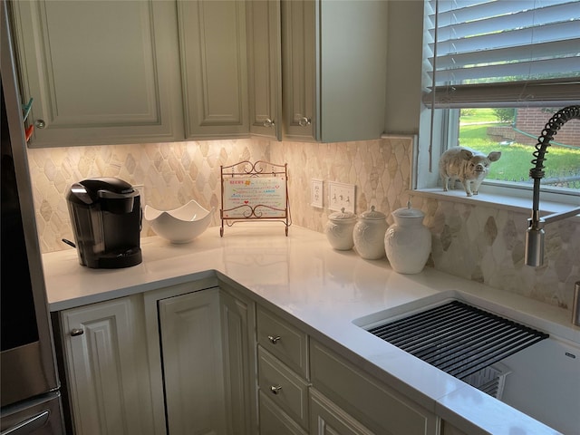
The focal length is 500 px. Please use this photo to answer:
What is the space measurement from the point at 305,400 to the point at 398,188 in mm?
804

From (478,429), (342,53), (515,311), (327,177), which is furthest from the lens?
(327,177)

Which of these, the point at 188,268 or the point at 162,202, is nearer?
the point at 188,268

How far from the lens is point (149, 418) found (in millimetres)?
1724

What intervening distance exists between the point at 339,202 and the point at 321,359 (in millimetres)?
888

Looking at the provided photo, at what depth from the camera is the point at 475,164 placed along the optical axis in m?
1.52

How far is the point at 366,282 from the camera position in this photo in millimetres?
1570

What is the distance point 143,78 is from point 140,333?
0.90 m

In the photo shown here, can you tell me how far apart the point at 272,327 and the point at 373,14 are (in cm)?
110

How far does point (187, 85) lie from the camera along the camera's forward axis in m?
1.91

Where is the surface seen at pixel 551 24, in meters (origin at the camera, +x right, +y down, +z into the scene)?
(0.68, -0.50, 1.31)

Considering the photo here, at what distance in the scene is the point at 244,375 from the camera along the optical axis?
5.61 feet

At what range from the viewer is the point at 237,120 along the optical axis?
2021mm

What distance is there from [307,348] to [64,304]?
74cm

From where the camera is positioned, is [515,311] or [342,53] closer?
[515,311]

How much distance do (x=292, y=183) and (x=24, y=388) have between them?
4.60 feet

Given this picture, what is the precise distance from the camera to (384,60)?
178cm

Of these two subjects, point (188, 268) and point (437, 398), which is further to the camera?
point (188, 268)

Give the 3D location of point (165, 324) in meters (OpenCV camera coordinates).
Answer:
(-0.42, 0.36, 1.69)

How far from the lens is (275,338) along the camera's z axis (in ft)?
4.82

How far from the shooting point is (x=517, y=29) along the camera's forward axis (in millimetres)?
1396

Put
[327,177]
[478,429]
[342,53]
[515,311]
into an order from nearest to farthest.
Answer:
[478,429]
[515,311]
[342,53]
[327,177]

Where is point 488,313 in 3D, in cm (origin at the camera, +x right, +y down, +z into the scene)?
(55, 27, 140)
